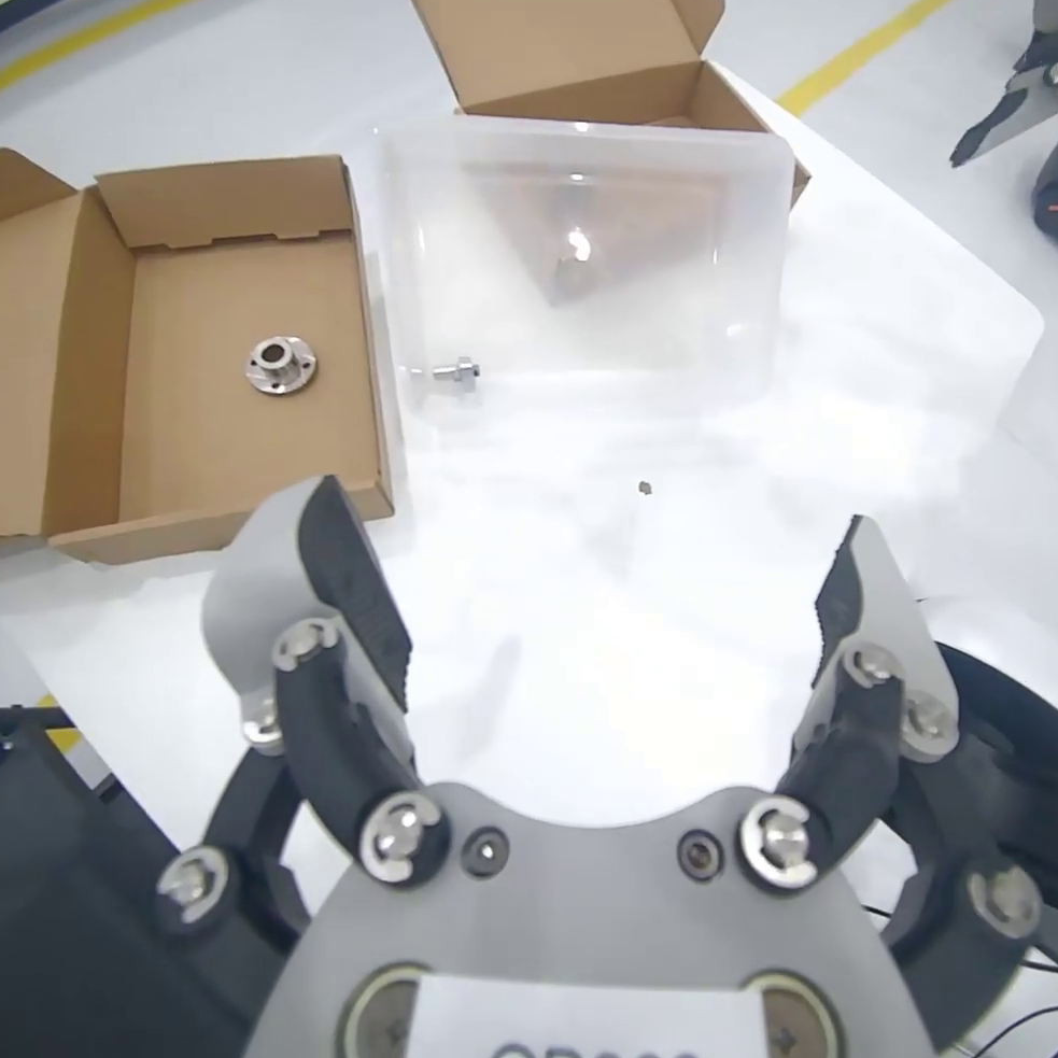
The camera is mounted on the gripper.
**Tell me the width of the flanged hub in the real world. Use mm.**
56 mm

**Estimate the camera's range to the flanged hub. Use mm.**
420 mm

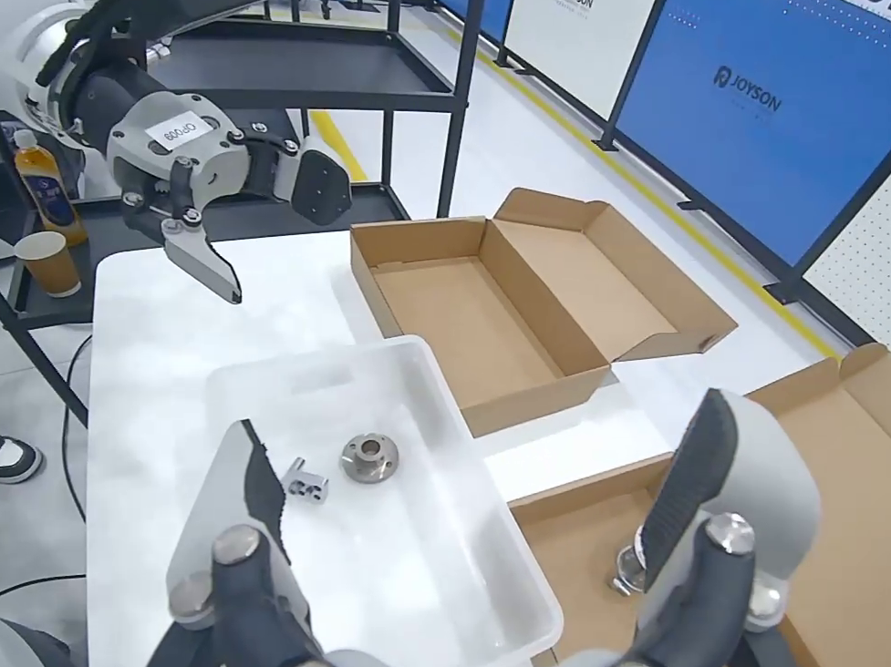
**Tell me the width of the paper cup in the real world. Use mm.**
69 mm

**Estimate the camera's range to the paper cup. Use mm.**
695 mm

